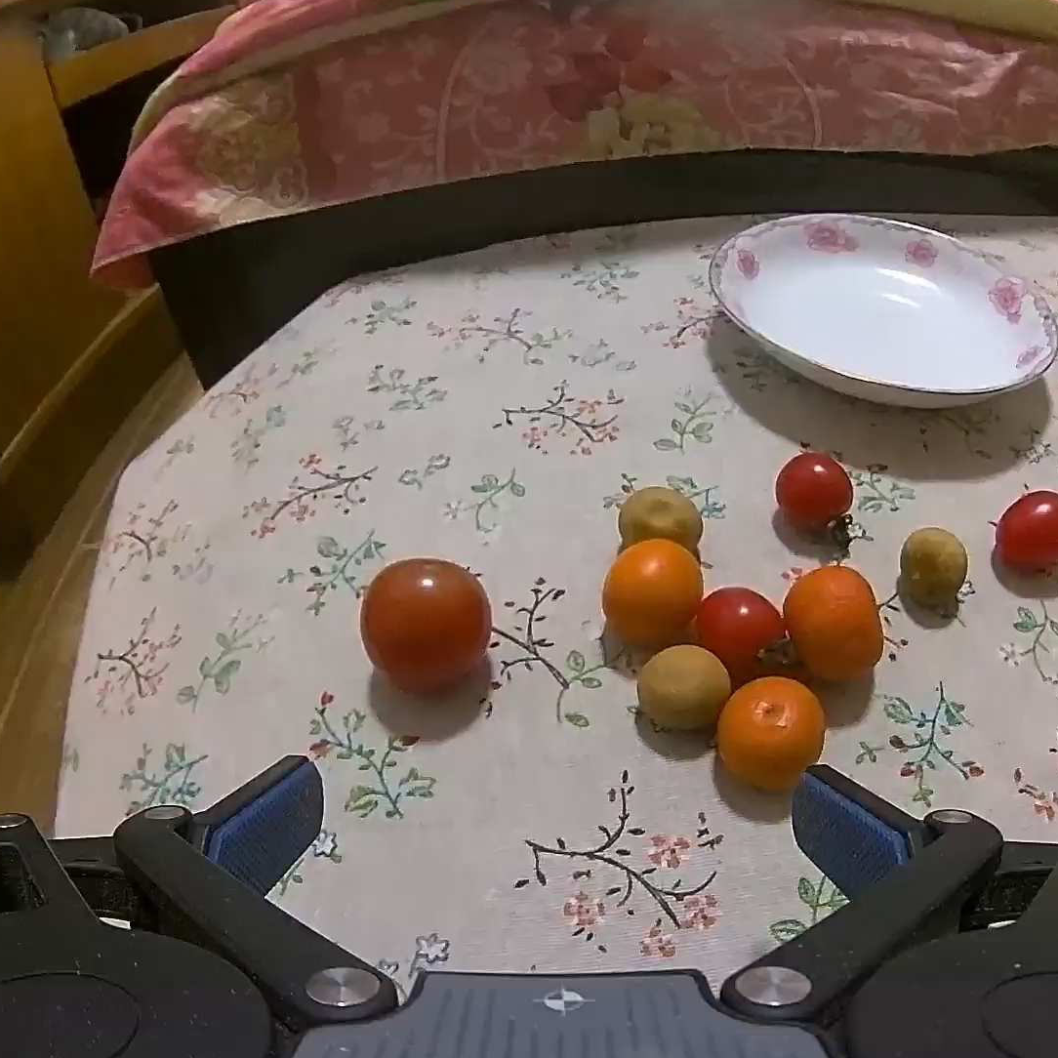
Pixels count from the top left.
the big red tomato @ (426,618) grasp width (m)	0.039
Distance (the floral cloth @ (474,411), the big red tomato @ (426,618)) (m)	0.145
